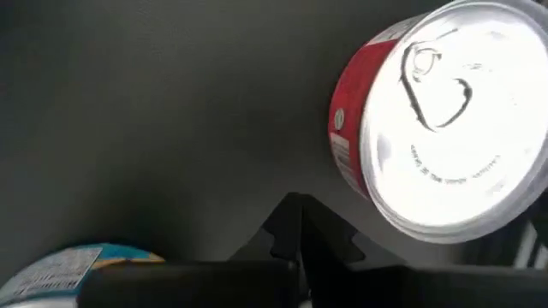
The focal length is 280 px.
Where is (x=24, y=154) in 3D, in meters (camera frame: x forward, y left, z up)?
(0.101, 0.093, 0.000)

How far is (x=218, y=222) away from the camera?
122 mm

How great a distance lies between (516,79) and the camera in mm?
92

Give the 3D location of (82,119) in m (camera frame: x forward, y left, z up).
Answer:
(0.102, 0.071, 0.013)

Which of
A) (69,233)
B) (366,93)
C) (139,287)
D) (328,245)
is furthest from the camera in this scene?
(69,233)

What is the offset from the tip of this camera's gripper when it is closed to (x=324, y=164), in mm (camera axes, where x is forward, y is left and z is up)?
(14, -11, 14)

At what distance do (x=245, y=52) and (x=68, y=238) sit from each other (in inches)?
4.07

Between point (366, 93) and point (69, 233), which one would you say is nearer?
point (366, 93)

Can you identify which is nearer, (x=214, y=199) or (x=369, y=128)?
(x=369, y=128)

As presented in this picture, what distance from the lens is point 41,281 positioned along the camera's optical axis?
0.303 ft

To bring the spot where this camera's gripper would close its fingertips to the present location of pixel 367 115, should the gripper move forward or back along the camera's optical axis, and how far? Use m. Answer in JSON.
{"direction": "back", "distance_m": 0.023}

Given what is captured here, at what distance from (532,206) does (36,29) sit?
0.216 meters

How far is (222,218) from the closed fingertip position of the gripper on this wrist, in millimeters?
37

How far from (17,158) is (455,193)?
0.533 ft

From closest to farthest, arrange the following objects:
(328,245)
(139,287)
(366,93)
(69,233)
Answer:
1. (139,287)
2. (328,245)
3. (366,93)
4. (69,233)

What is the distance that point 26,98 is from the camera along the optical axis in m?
0.097

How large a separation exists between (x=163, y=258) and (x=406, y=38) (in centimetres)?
12.5

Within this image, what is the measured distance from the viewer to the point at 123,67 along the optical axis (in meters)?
0.100

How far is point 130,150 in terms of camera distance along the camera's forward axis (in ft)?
0.352

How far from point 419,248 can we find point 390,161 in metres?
0.082

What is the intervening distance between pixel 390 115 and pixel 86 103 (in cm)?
10.7

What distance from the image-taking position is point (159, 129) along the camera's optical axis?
4.23 inches

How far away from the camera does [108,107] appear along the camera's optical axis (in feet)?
0.335

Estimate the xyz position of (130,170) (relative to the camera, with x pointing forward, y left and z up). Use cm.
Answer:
(10.9, 5.7, -0.6)

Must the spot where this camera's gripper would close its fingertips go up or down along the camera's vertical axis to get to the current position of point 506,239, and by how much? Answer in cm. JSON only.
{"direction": "down", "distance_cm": 2.5}

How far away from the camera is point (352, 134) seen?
0.306 feet

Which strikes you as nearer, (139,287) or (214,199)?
(139,287)
